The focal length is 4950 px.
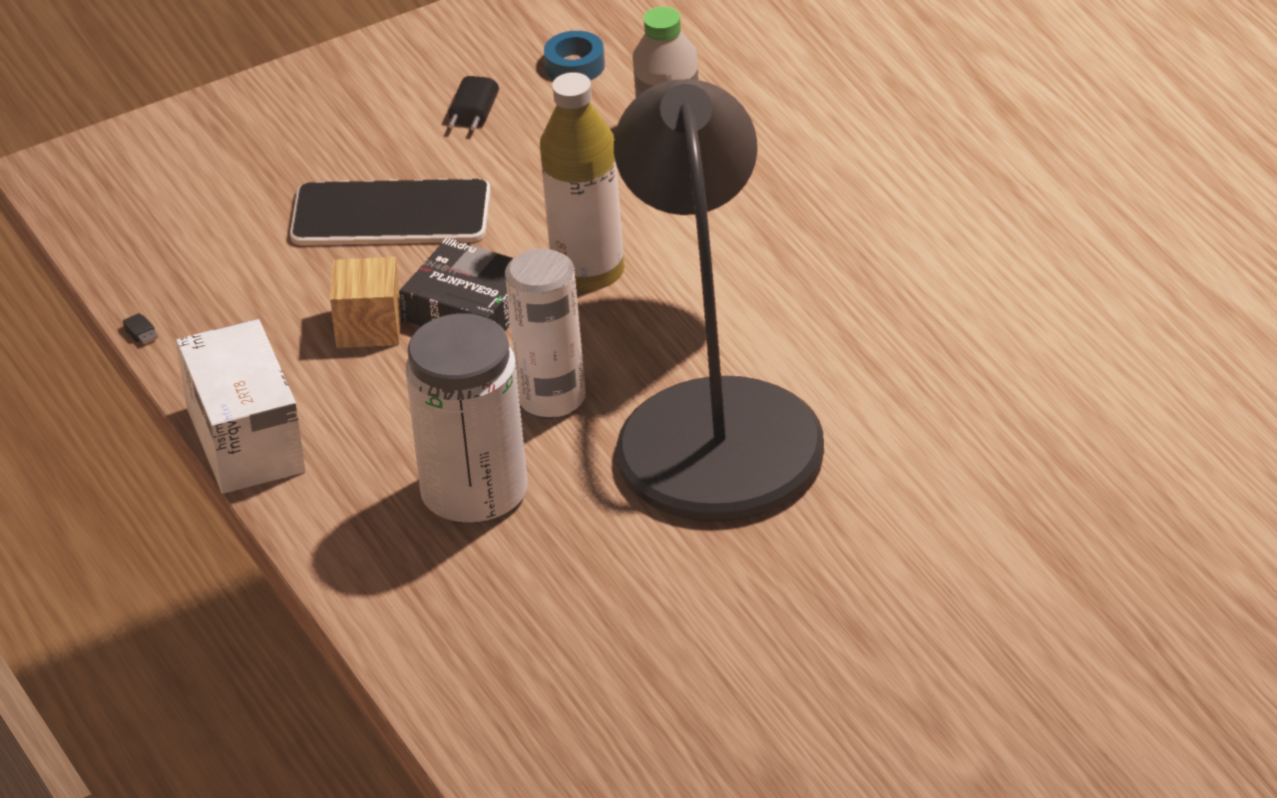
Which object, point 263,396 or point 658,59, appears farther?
point 658,59

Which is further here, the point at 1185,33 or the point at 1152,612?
the point at 1185,33

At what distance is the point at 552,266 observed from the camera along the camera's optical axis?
380.2 cm

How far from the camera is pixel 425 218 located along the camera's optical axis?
4061 millimetres

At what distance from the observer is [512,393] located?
3726mm

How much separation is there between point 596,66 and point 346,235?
0.960ft

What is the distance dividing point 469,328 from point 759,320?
1.028ft

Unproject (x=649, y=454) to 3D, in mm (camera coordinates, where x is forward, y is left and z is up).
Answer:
(3804, -9, -43)

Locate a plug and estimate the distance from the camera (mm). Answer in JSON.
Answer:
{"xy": [140, 328], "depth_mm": 3976}

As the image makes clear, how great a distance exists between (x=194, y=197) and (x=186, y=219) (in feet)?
0.10

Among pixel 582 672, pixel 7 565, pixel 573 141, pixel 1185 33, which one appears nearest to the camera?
pixel 582 672

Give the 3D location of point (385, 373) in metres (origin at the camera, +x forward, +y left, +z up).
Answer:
(3.926, 0.201, 0.020)

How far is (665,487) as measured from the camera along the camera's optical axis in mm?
3774

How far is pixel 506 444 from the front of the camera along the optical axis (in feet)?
12.28

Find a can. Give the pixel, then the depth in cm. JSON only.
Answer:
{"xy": [546, 332], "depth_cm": 381.1}

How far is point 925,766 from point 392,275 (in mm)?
665

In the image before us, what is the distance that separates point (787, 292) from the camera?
13.030 feet

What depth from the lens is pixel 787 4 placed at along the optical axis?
4.27 metres

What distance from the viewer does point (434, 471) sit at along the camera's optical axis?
3.75 m
